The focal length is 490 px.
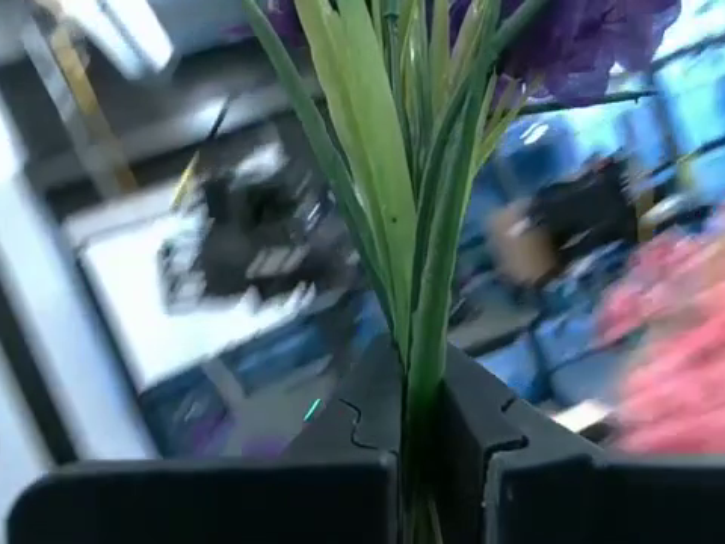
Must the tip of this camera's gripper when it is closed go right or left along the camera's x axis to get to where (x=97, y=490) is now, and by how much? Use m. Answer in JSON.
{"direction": "left", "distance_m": 0.031}

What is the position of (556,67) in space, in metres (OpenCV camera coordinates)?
(0.040, -0.043, 0.101)

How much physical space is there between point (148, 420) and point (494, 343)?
8.475 ft

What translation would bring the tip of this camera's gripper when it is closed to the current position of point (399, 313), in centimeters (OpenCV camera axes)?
(-0.5, -1.0, -1.0)

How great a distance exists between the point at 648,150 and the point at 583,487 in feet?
15.06

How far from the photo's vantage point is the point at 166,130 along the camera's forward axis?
334.5cm

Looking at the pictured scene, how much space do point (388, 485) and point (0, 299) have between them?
2.363 feet

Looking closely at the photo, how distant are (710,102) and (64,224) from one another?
4.94 metres

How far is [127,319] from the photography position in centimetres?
286.1

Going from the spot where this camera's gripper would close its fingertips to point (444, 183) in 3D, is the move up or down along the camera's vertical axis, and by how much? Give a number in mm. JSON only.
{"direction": "up", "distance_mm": 36}

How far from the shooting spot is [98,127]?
3.26m

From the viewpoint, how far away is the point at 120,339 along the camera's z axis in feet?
9.40

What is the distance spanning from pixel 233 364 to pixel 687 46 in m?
4.22

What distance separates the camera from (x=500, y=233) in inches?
96.94

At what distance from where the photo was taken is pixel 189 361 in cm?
293.8

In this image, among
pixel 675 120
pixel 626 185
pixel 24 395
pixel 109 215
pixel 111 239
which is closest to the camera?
pixel 24 395

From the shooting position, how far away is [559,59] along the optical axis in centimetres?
10.0

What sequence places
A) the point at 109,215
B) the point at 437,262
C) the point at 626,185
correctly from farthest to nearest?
the point at 109,215 → the point at 626,185 → the point at 437,262

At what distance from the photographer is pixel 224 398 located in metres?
3.03

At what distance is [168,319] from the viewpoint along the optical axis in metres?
2.91

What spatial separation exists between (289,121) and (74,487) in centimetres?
363.3

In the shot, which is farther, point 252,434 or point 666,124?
point 666,124

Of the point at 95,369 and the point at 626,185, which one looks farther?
the point at 95,369

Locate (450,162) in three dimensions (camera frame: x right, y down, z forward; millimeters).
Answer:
(17, -21, 94)

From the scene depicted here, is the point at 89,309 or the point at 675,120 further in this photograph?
the point at 675,120

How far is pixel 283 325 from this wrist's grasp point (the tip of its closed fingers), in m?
3.00

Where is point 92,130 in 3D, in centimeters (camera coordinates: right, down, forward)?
(-178.6, -93.6, 325.7)
